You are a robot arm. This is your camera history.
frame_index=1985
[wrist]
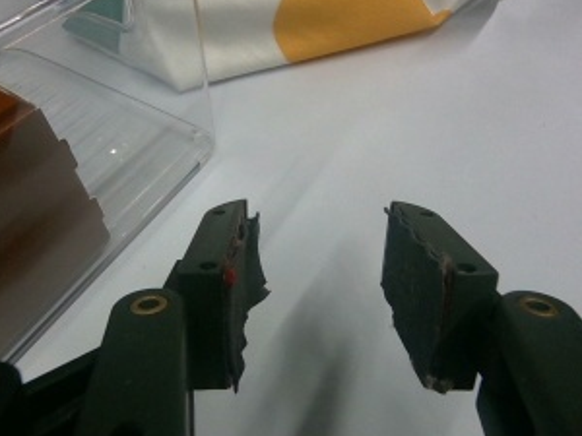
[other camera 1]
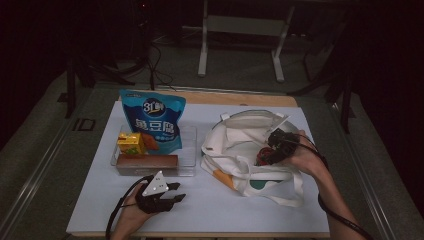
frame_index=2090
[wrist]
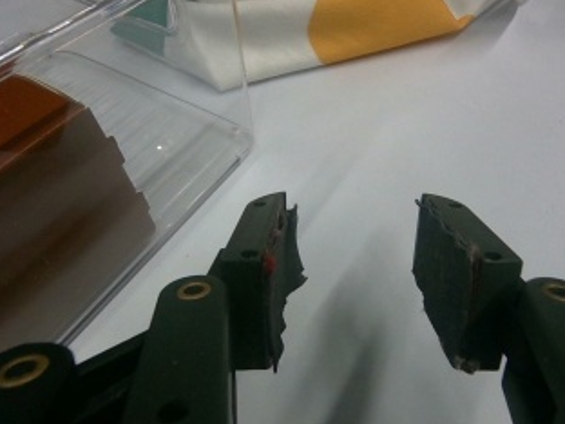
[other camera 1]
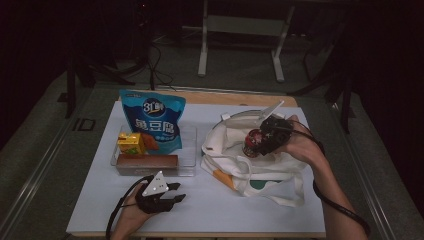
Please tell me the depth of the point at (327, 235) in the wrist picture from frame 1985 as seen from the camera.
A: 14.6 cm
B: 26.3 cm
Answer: A
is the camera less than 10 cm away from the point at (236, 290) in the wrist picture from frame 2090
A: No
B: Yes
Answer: B
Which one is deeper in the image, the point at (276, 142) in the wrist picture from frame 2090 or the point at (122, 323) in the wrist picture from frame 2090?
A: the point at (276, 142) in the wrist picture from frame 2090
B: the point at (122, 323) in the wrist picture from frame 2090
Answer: A
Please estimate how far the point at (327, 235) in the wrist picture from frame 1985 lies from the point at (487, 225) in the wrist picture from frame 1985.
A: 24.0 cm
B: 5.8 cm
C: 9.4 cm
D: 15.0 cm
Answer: B
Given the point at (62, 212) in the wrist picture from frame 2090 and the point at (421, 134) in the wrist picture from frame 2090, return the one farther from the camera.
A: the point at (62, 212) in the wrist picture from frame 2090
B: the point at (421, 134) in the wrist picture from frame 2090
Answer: B
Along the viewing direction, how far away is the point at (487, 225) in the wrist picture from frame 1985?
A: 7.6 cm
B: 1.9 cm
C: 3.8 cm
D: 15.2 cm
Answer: D
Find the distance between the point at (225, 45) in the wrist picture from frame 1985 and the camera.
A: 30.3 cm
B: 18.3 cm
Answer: B
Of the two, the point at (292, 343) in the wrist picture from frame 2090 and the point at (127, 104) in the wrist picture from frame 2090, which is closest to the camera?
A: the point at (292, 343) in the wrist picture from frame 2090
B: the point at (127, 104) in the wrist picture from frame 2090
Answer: A
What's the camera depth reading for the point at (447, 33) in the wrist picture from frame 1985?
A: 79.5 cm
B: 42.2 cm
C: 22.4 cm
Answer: C
